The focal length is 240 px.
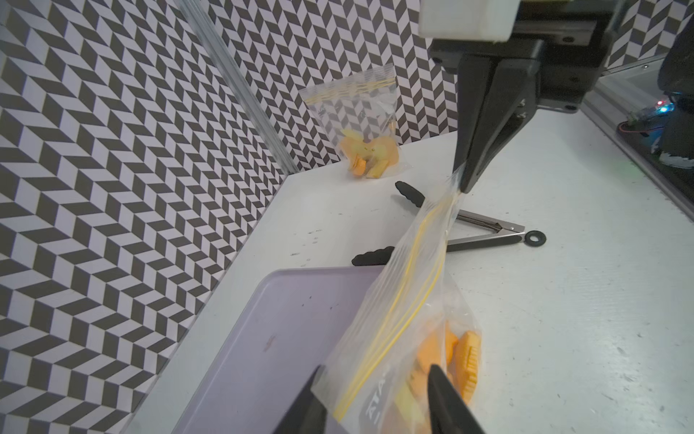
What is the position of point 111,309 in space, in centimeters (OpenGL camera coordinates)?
(-38.2, -11.2, -36.4)

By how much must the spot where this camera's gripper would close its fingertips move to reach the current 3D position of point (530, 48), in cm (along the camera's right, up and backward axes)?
(9.2, 14.5, -3.9)

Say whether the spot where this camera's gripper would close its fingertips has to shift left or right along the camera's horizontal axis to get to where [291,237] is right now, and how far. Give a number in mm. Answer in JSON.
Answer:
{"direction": "left", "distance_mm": 149}

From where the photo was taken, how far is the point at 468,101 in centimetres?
16.1

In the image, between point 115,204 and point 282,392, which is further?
point 115,204

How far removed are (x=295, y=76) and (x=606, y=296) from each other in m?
0.704

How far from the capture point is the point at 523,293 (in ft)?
0.864

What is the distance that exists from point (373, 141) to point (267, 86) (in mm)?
355

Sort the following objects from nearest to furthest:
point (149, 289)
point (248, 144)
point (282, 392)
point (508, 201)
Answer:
point (282, 392), point (508, 201), point (149, 289), point (248, 144)

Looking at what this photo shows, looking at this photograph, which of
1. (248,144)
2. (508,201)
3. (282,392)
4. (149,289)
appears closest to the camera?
(282,392)

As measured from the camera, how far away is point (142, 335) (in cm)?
39.3

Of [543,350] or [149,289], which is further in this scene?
[149,289]

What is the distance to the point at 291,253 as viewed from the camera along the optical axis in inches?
18.21

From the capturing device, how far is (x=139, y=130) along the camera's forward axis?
1.379 ft

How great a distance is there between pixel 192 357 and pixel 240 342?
0.300 feet

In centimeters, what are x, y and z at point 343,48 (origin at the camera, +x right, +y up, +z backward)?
(-4.8, 39.2, -55.8)

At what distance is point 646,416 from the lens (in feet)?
0.579

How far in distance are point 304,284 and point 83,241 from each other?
315mm

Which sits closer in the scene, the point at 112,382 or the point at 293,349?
the point at 293,349

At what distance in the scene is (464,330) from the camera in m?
0.246

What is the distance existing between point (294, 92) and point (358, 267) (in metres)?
0.513

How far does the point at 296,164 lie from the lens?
79.1 centimetres

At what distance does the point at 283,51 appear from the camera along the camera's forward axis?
0.584 metres

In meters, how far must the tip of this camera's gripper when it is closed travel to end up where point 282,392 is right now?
0.253

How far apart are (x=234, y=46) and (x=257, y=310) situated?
59.1 cm

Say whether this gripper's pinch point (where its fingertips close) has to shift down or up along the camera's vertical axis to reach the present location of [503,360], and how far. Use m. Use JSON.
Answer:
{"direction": "down", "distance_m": 0.065}

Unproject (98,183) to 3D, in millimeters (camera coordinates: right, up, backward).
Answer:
(-401, 66, -364)
